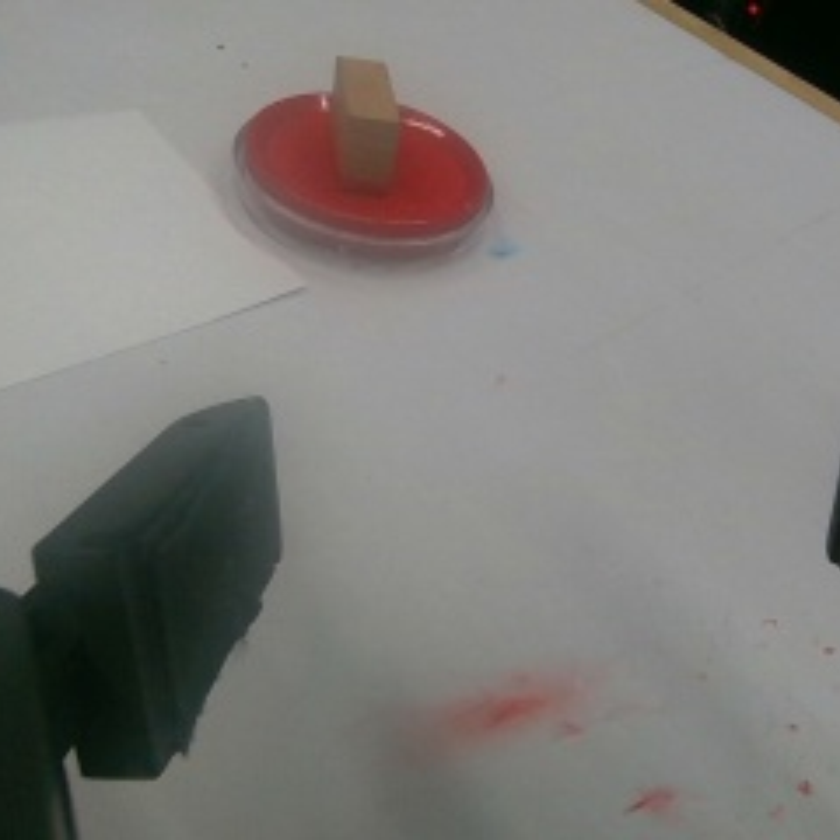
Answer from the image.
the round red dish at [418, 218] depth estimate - 9 inches.
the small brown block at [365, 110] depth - 8 inches.
